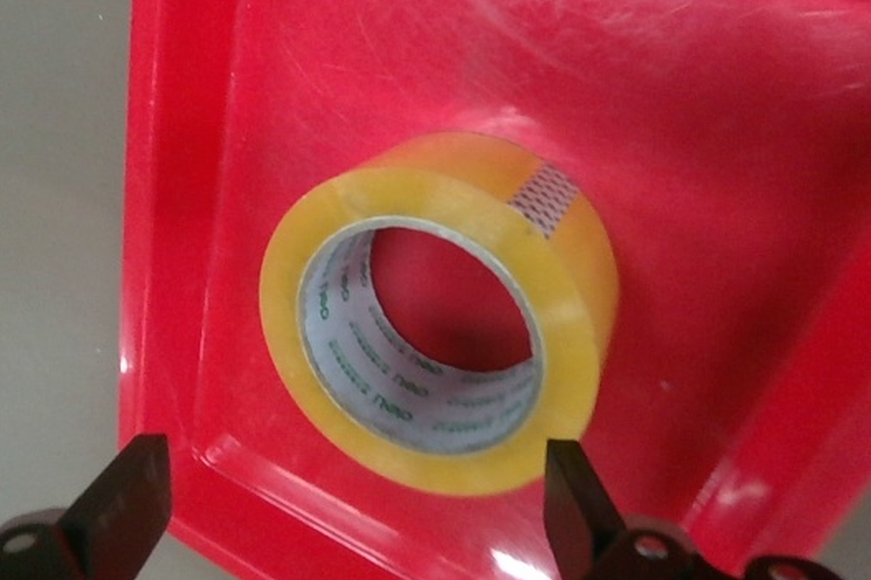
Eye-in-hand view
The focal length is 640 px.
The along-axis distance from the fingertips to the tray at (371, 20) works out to 6.9 centimeters.
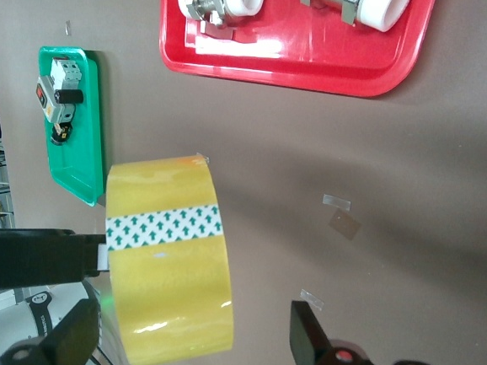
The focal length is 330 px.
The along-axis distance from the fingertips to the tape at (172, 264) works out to 2.3 centimeters.
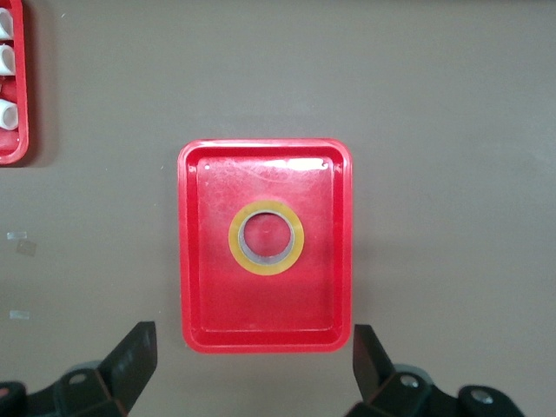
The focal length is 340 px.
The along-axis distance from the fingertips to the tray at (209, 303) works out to 37.4 centimeters.
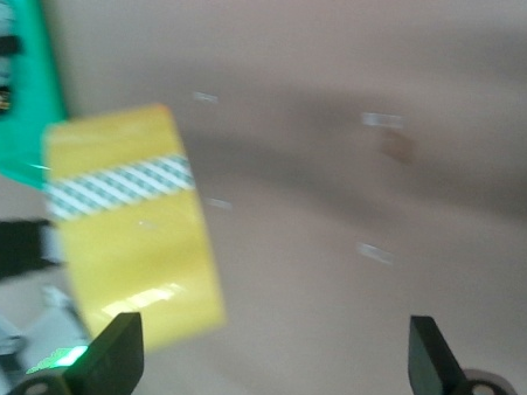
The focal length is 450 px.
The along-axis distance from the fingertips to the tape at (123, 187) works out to 7.7 centimeters.
